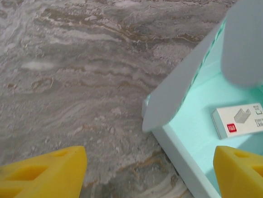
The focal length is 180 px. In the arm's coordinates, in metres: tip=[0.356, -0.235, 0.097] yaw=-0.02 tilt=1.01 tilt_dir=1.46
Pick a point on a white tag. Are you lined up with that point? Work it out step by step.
White tag: at (242, 120)
Spot straight below the gripper: (137, 174)
Error right in the picture: about 0.106 m
Error up in the picture: about 0.050 m
Picture right, in the arm's axes = (cos(yaw), sin(yaw)) = (cos(-0.02), sin(-0.02)) = (1.000, -0.020)
Picture up, in the arm's axes = (-sin(yaw), cos(yaw)) = (0.020, 1.000)
Move = error right * picture right + error up * picture up = 0.106 * (1.000, -0.020) + 0.050 * (0.020, 1.000) = (0.107, 0.048) m
Target = tip + move = (0.356, -0.235) + (0.107, 0.048) = (0.463, -0.187) m
Distance to move = sqrt(0.107^2 + 0.048^2) = 0.117 m
Lined up (within 0.02 m)? 0.117 >= 0.02, so no
